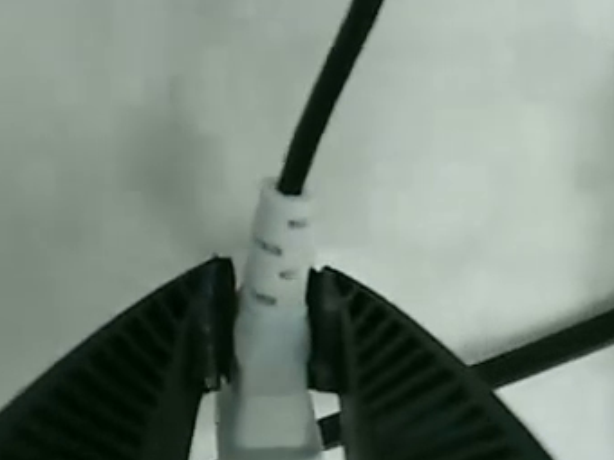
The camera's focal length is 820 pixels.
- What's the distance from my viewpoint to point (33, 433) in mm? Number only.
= 93
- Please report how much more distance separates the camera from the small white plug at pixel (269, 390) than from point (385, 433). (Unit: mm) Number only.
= 28
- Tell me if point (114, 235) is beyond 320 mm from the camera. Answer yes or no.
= no
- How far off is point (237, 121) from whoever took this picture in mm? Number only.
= 130
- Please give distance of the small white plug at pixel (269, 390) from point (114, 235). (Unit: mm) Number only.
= 38
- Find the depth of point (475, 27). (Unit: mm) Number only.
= 124
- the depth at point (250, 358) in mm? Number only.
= 124
